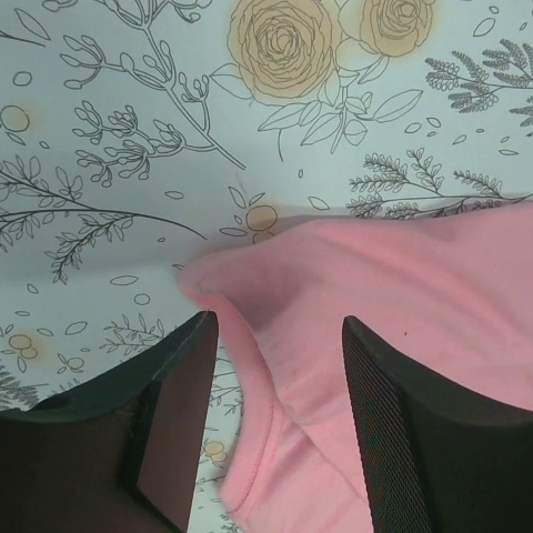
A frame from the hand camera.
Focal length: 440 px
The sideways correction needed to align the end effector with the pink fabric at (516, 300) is 11.7 centimeters to the right.
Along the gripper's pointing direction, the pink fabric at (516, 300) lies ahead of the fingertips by 4.3 centimeters.
